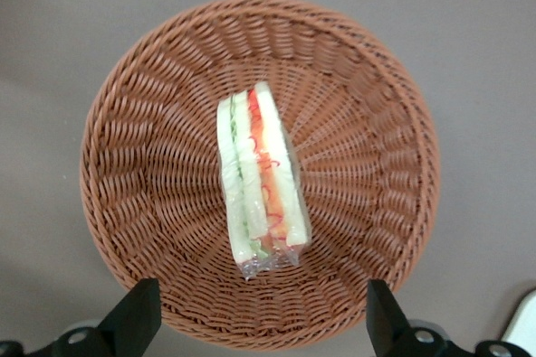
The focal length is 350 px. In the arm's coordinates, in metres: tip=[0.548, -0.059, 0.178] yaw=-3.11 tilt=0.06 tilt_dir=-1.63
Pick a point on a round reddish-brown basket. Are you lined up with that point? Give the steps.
Round reddish-brown basket: at (353, 108)
Going straight down, the gripper lands at: (271, 249)
Error right in the picture ~ 0.071 m
Error up in the picture ~ 0.093 m
Picture right, in the arm's axes = (cos(yaw), sin(yaw)) = (cos(-3.11), sin(-3.11)) = (-1.000, -0.032)
Picture up, in the arm's axes = (-sin(yaw), cos(yaw)) = (0.032, -1.000)
Move = error right * picture right + error up * picture up = 0.071 * (-1.000, -0.032) + 0.093 * (0.032, -1.000) = (-0.068, -0.095) m
Goal = tip + move = (0.548, -0.059) + (-0.068, -0.095) = (0.480, -0.154) m
Distance to move = sqrt((-0.068)**2 + (-0.095)**2) = 0.117 m
Lined up (within 0.02 m)? 0.117 >= 0.02, so no
